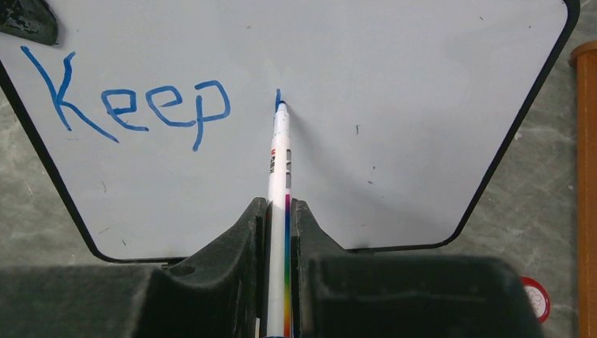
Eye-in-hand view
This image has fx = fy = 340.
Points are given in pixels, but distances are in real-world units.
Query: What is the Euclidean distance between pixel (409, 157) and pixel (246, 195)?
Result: About 11.5 cm.
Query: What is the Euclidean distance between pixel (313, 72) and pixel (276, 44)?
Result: About 2.5 cm.
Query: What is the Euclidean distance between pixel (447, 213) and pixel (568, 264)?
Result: About 17.7 cm.
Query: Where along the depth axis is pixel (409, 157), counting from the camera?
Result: About 23.2 cm.
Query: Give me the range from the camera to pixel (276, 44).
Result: About 17.4 cm.
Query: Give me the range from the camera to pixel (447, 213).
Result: About 27.4 cm.
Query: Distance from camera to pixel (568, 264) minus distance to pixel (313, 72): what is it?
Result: About 15.7 cm.
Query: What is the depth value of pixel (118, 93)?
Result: About 18.3 cm.
